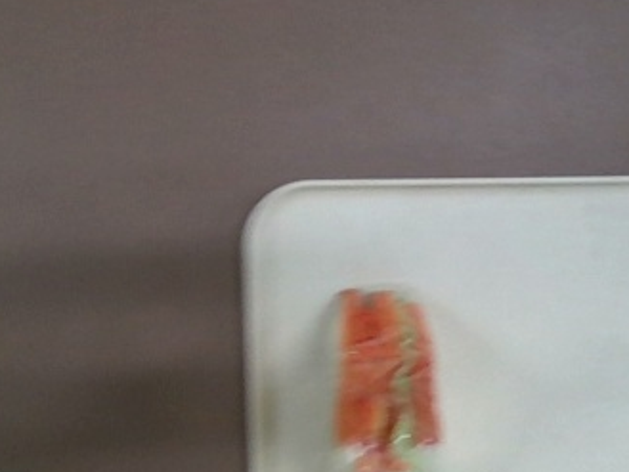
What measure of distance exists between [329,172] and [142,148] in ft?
0.333

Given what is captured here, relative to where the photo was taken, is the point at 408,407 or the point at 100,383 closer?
the point at 408,407

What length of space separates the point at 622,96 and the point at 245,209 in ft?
0.687

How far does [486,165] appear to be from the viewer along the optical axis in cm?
39.8

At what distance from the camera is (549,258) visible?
40.1cm

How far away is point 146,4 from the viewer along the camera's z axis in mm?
393

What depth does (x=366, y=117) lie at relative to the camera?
0.396 m

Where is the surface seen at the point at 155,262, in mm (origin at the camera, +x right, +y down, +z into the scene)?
(-86, 15, 404)

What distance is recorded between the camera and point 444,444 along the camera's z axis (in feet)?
1.341

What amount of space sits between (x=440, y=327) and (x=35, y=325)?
0.223 m

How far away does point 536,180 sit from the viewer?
1.299 ft

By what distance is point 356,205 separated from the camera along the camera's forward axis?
1.310ft

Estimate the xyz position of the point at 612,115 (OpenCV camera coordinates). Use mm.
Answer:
(159, -64, 395)

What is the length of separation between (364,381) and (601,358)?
139mm

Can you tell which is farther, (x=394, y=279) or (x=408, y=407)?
(x=394, y=279)

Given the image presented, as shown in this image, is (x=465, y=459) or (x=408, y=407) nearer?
(x=408, y=407)

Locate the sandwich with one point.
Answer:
(387, 413)

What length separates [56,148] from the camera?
0.399 meters
